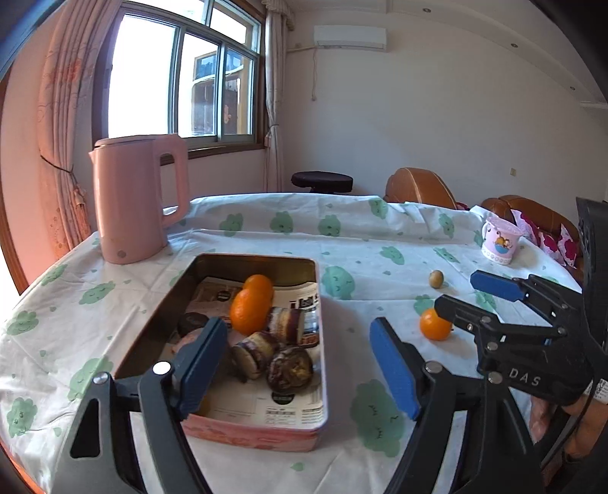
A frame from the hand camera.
The distance from the camera to the point at (366,403) is 0.5 feet.
The distance from the camera to the point at (345,106) is 6.8 feet.
The distance from the camera to the point at (195,140) is 4.4 feet.
